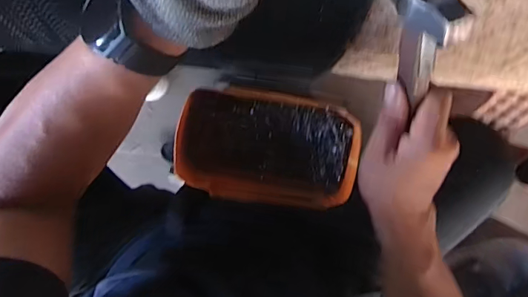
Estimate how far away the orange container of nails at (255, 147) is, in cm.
53.5
